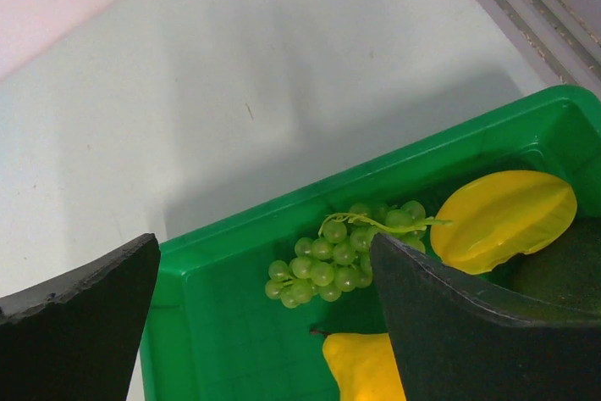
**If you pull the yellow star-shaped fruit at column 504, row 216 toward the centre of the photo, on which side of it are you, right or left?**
Left

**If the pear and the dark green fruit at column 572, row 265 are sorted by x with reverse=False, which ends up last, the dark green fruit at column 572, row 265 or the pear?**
The dark green fruit

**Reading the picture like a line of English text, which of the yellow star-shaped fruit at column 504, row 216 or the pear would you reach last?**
The yellow star-shaped fruit

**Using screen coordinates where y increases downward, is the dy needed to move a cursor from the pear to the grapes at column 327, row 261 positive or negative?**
Negative

